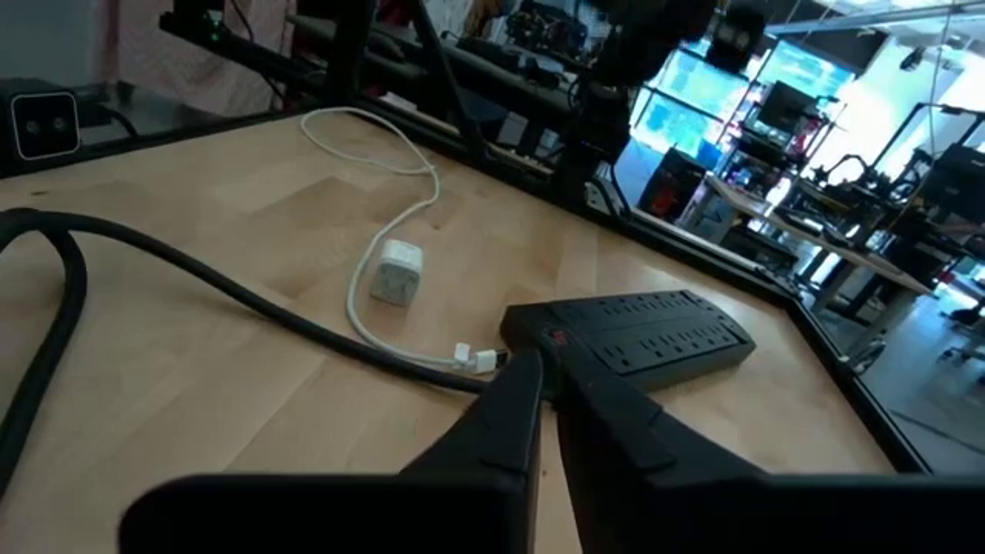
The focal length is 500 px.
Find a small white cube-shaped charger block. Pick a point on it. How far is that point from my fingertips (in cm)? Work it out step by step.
Where the fingertips would meet: pixel (546, 363), depth ≈ 10.9 cm
Small white cube-shaped charger block: pixel (402, 259), depth ≈ 35.8 cm
Ahead = object depth - fingertip depth = 35.8 - 10.9 = 24.9 cm
Right of the fingertips ≈ -7.9 cm
Down from the fingertips ≈ -3.3 cm
Distance = √(ahead² + right² + down²) = √(24.9² + (-7.9)² + (-3.3)²) = 26.3 cm
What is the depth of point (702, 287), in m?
0.655
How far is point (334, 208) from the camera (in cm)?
45.4
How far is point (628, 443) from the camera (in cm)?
6.3
